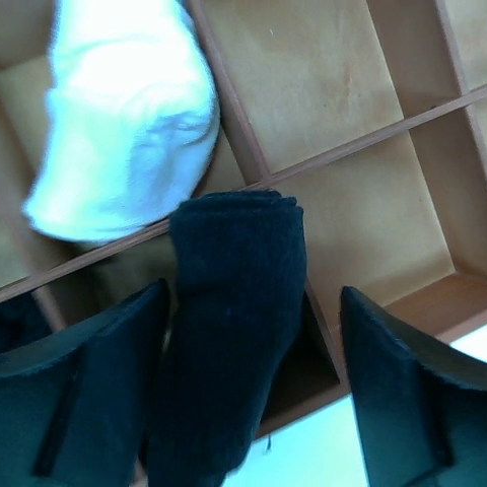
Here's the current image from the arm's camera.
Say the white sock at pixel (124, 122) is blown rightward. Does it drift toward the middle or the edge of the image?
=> the middle
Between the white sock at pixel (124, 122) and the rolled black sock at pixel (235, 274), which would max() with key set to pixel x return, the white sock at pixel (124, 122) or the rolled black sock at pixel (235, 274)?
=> the rolled black sock
